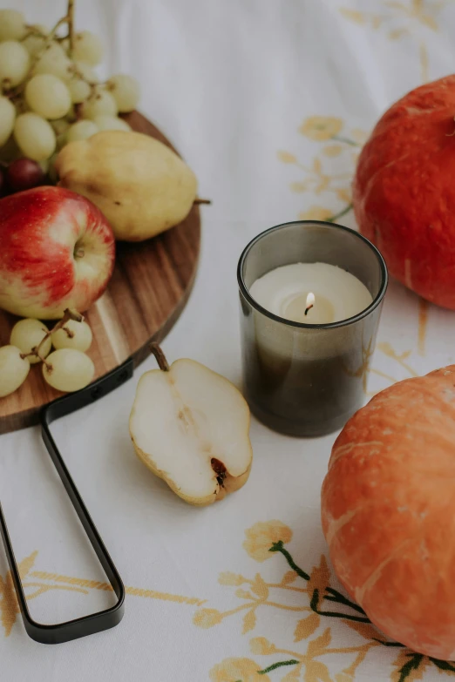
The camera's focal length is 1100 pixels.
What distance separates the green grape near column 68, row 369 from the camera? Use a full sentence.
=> Relative to the camera, the green grape near column 68, row 369 sits at a depth of 57.4 cm.
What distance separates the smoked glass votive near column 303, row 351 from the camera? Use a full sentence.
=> Relative to the camera, the smoked glass votive near column 303, row 351 sits at a depth of 54.0 cm.
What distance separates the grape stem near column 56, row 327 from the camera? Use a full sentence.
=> Relative to the camera, the grape stem near column 56, row 327 sits at a depth of 57.5 cm.
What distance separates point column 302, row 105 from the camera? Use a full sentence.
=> Relative to the camera, point column 302, row 105 sits at a depth of 79.7 cm.
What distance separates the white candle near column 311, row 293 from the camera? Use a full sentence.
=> Relative to the camera, the white candle near column 311, row 293 sits at a depth of 56.4 cm.
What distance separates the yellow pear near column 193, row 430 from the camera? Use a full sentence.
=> Relative to the camera, the yellow pear near column 193, row 430 sits at a depth of 55.6 cm.
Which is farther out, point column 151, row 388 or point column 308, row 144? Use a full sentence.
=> Between point column 151, row 388 and point column 308, row 144, the greater distance from the camera belongs to point column 308, row 144.
